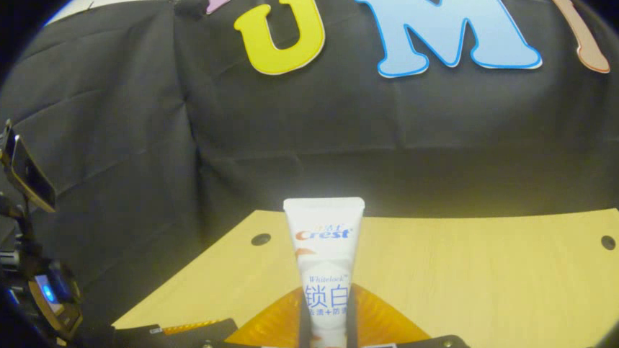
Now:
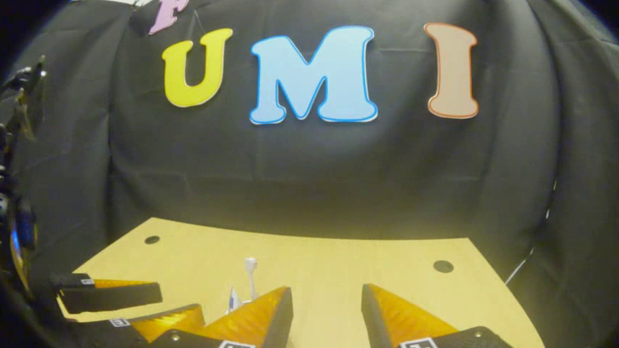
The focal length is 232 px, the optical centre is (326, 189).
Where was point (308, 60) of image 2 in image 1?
[436, 2]
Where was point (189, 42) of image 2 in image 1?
[265, 5]
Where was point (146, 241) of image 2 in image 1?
[253, 241]
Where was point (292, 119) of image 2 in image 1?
[438, 67]
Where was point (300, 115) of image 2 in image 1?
[450, 62]
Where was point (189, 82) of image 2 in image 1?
[280, 45]
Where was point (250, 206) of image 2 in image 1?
[394, 185]
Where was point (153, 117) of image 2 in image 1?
[239, 95]
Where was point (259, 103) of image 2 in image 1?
[387, 53]
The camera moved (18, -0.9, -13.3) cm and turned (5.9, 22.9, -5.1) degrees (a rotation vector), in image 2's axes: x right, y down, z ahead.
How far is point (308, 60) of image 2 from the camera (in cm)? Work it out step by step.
Same point in image 1: (436, 2)
Lens distortion: too large to triangulate
Depth ≈ 54.6 cm
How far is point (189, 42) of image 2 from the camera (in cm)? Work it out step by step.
Same point in image 1: (265, 5)
Lens distortion: too large to triangulate
Depth ≈ 57.1 cm
